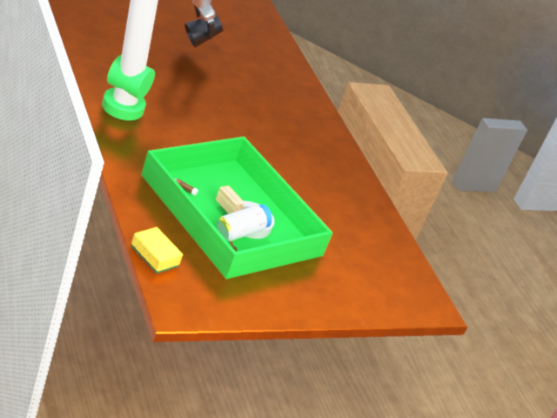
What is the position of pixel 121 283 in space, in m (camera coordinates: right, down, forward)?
(-0.522, 0.247, 3.914)

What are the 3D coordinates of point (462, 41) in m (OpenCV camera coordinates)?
(0.835, -0.760, 5.346)

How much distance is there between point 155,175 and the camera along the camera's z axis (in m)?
2.911

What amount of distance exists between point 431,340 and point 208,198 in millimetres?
1486

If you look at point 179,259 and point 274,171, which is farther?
point 274,171

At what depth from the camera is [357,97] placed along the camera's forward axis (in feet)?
14.508

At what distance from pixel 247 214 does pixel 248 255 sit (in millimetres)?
127

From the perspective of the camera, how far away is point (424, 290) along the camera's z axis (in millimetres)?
2939

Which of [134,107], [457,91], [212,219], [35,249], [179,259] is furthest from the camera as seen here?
[457,91]

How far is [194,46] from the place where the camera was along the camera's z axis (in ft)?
11.473

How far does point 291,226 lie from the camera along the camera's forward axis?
2.976 m

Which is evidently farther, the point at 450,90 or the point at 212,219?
the point at 450,90

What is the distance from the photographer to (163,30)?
140.73 inches

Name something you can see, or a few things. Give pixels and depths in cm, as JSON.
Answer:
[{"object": "jar", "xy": [244, 222], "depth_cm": 280.6}, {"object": "sponge", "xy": [156, 250], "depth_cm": 268.6}]

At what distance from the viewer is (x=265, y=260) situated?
9.155 ft

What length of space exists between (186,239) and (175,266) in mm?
114

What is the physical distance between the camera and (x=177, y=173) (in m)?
3.008

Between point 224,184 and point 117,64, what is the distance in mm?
421
